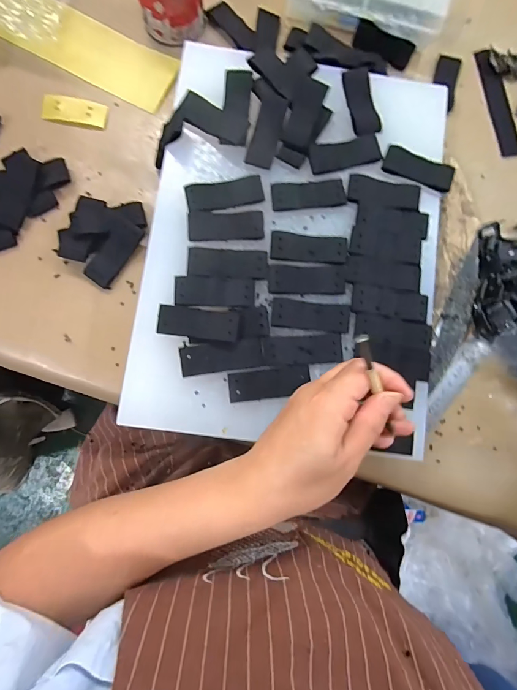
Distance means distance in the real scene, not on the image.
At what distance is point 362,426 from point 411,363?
106mm

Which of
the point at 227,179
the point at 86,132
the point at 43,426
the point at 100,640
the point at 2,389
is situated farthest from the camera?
the point at 43,426

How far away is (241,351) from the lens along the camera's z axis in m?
0.28

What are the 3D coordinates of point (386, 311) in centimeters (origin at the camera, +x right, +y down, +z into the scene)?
(11.1, -2.9, 29.9)

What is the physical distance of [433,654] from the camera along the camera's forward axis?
20.7 cm

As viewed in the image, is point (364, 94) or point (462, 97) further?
point (462, 97)

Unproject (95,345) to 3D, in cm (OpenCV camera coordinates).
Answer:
(-15.0, 0.1, 31.6)

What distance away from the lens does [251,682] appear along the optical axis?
16.2cm

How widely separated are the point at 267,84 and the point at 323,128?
0.217ft

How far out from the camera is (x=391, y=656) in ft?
0.64

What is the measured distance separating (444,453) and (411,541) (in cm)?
80.5

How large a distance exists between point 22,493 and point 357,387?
3.632ft

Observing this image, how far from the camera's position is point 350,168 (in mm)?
316

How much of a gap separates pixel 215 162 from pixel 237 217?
0.06 meters

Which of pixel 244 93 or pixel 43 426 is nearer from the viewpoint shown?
pixel 244 93

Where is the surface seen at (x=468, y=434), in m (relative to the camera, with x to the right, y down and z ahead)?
(0.201, 0.086, 0.329)

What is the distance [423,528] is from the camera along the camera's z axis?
95.2 cm

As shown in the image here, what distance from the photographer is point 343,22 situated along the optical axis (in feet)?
1.23

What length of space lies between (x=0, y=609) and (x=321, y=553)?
7.81 inches

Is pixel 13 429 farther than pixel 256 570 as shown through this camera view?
Yes

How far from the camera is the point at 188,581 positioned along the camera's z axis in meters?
0.23

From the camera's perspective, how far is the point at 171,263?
0.959 ft

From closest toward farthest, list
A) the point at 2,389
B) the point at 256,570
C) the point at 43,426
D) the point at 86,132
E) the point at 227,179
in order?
the point at 256,570 → the point at 227,179 → the point at 86,132 → the point at 2,389 → the point at 43,426
